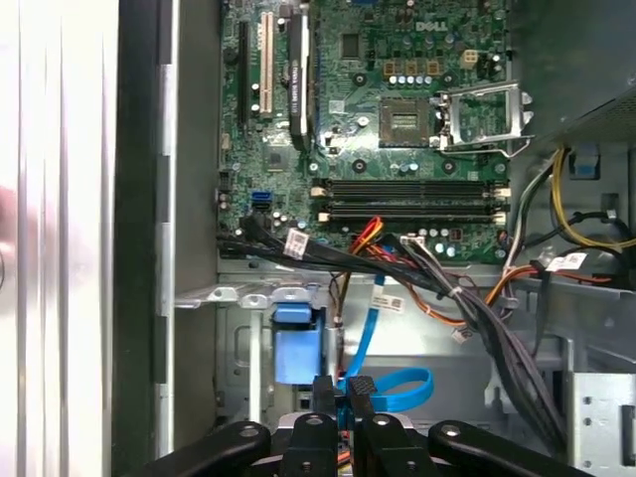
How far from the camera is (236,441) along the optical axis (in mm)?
102

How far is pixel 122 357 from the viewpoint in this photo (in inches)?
7.09

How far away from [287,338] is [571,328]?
0.176 meters

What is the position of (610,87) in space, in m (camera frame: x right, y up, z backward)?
(0.167, 0.088, -0.221)

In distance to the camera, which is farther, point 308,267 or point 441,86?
point 441,86

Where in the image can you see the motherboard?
[397, 89]

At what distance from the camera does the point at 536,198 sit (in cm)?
33.8

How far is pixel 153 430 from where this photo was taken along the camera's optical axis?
182 millimetres

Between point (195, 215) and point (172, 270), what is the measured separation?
82 mm

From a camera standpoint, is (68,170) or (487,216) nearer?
(487,216)

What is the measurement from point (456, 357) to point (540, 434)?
128mm

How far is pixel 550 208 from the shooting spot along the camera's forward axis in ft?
1.026

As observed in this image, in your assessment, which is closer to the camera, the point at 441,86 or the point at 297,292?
the point at 297,292

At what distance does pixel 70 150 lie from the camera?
0.364 metres

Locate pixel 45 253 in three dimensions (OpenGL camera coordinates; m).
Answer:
(-0.252, -0.010, -0.364)

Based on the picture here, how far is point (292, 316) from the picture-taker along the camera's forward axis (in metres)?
0.191

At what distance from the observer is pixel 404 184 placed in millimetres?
328

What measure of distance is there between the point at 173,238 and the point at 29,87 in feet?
0.991
